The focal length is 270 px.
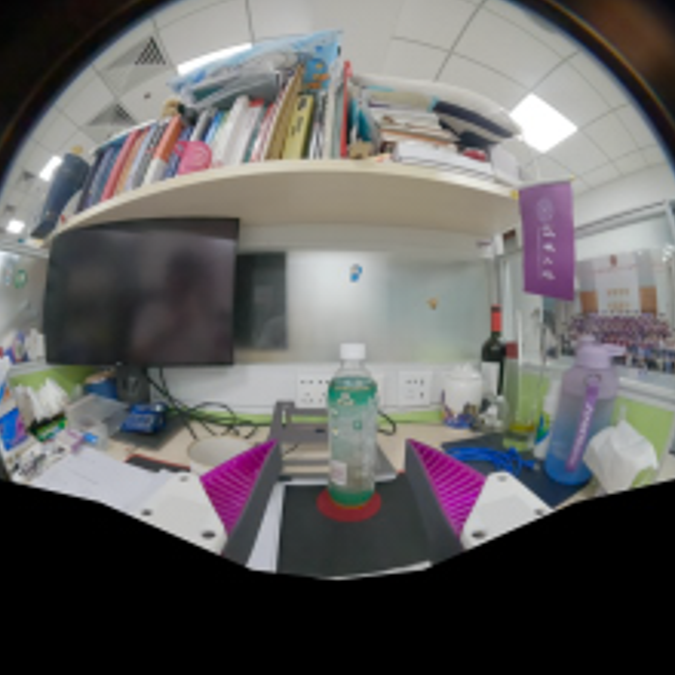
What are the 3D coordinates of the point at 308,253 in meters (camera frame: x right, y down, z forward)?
(-0.067, -0.193, 0.591)

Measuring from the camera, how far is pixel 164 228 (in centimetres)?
44.1

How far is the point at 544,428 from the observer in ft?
1.11

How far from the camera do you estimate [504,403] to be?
0.46m

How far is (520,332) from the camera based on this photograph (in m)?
0.44

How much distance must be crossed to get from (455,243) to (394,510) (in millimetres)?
594

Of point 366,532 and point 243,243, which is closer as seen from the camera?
point 366,532

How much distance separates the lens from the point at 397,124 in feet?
1.20

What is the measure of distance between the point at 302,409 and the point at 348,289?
0.28 meters

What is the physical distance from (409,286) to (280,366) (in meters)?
0.35

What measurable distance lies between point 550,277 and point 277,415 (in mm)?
546

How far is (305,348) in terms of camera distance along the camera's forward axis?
23.95 inches

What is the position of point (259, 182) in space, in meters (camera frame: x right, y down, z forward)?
(-0.126, -0.248, 0.366)

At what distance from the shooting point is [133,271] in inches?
16.81

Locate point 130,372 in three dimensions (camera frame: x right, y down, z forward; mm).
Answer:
(-503, 86, 501)

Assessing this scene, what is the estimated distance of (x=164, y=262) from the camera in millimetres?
453

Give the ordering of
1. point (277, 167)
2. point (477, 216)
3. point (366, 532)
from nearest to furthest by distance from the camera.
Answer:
point (366, 532) → point (277, 167) → point (477, 216)

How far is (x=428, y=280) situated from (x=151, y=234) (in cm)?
64.1

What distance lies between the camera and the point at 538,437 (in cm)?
34.9

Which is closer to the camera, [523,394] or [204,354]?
[523,394]

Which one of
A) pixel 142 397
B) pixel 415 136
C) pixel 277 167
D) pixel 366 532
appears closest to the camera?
pixel 366 532

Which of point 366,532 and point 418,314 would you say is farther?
point 418,314

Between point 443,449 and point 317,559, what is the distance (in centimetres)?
33.5
